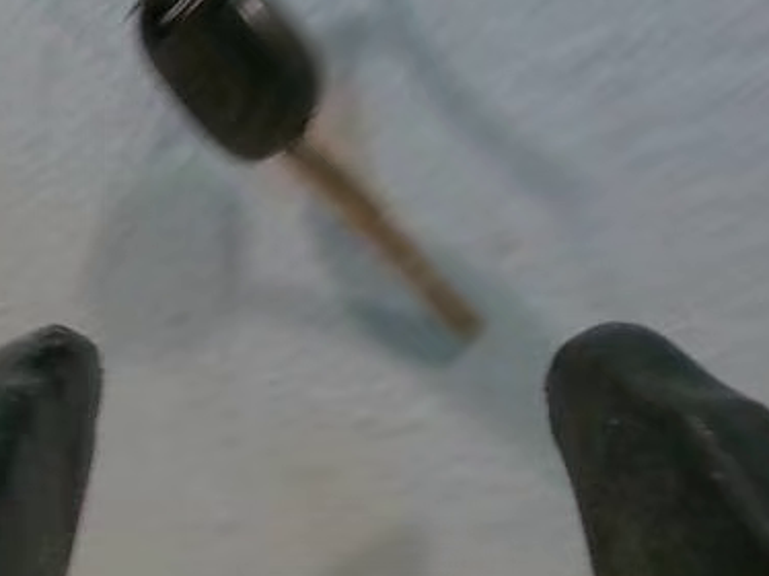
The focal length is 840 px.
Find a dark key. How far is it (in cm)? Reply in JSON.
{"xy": [239, 66], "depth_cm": 13.9}
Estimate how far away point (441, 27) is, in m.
0.145
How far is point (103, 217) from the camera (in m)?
0.210
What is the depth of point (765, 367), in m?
0.130
